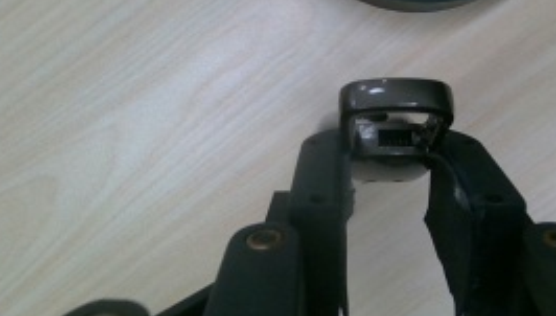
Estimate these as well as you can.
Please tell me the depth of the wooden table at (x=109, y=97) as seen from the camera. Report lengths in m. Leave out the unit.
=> 0.240
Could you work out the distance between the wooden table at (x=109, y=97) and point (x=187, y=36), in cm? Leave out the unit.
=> 4.9
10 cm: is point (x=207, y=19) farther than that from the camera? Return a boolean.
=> True
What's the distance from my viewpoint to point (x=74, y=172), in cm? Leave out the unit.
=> 24.7
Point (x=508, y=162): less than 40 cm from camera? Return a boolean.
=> True
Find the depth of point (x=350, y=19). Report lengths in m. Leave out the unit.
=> 0.221
